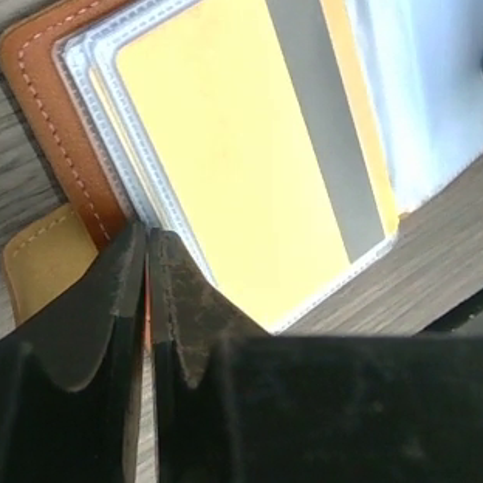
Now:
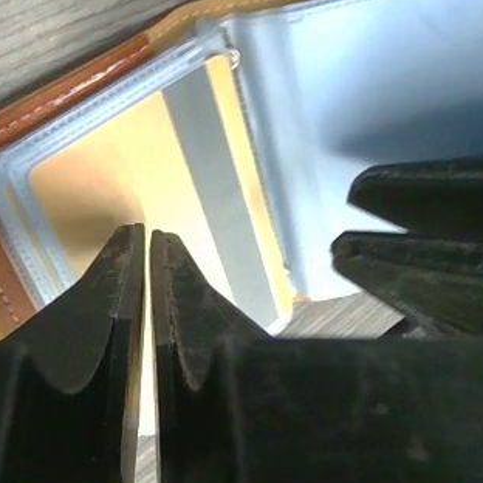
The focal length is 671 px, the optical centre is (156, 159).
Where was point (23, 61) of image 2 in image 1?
out of view
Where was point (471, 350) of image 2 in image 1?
on the gripper
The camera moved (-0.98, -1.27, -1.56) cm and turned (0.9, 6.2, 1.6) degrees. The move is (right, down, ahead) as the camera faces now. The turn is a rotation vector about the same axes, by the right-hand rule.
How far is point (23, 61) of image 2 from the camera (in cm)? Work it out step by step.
Same point in image 1: out of view, so can't triangulate
Depth by eye: about 13.9 cm
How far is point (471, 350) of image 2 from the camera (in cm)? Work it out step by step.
Same point in image 1: it moves with the camera, so can't triangulate
Depth by eye: about 3.4 cm
